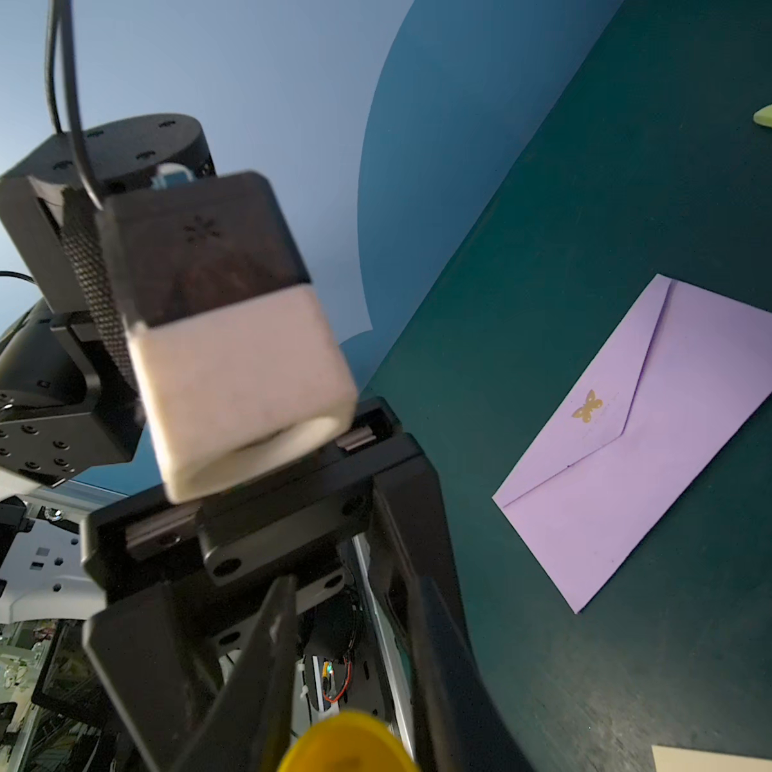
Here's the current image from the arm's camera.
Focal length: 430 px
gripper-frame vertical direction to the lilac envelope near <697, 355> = down
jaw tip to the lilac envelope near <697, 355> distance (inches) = 12.6
